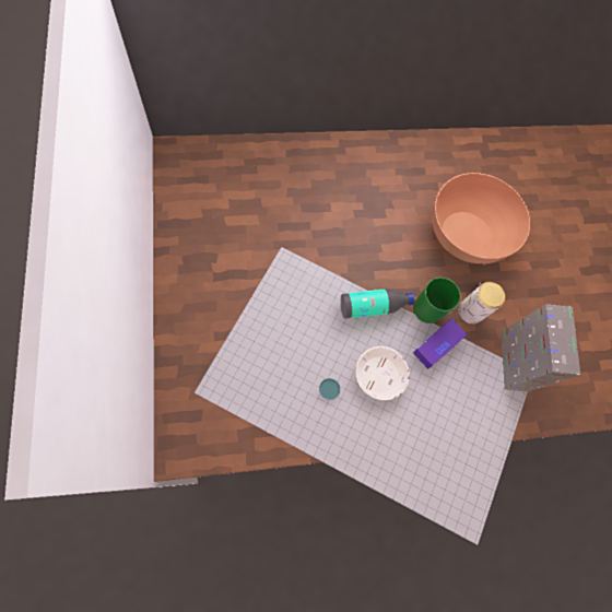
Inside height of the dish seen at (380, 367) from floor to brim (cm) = 2.2
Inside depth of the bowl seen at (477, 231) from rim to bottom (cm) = 10.1
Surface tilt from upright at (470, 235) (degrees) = 90
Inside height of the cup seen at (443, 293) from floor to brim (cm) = 9.8
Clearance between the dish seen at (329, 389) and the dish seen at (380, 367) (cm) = 4.3
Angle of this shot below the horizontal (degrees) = 69
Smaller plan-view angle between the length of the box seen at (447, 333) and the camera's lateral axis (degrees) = 40
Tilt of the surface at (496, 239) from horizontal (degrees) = 43
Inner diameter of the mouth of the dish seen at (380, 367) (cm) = 12.0
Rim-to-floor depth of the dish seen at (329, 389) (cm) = 0.6
